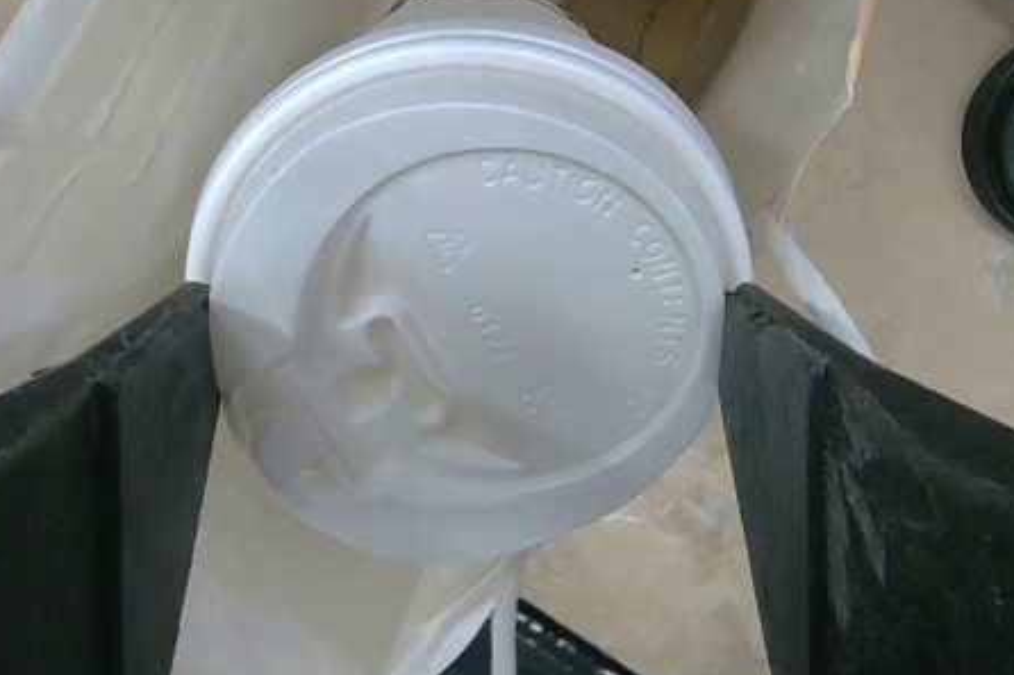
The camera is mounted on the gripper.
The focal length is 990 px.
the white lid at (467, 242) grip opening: 3.2 inches
